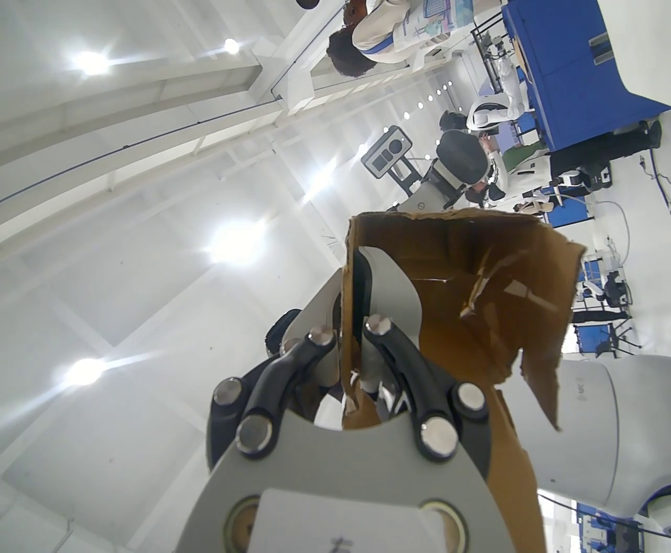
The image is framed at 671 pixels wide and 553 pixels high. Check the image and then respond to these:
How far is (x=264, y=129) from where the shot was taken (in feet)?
15.34

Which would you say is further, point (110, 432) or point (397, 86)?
point (397, 86)

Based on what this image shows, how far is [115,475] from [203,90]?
19.244ft

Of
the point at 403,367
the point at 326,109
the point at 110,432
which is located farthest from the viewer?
the point at 326,109

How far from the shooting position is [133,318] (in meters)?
3.23

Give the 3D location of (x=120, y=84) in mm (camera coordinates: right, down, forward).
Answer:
(-3011, -2282, 2916)

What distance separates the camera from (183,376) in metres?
3.44

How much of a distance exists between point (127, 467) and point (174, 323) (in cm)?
206.3

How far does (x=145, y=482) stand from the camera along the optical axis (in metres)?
3.07

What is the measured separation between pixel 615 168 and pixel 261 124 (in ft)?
17.09

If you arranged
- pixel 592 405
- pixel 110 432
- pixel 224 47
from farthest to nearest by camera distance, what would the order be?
pixel 224 47
pixel 110 432
pixel 592 405

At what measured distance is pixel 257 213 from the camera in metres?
4.37

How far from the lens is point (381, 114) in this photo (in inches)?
254.40

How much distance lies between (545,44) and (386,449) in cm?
142.3

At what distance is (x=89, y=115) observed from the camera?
2832mm

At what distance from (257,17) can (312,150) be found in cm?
231.2

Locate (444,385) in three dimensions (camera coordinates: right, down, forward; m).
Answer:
(0.028, 0.037, 0.074)

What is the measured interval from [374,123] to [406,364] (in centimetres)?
714.4

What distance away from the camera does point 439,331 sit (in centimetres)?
17.9

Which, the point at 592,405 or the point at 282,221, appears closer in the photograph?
the point at 592,405

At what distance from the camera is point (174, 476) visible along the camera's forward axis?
3.21m

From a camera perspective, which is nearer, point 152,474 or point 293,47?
point 152,474

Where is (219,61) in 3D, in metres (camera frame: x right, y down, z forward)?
(-2.084, -3.160, 3.764)
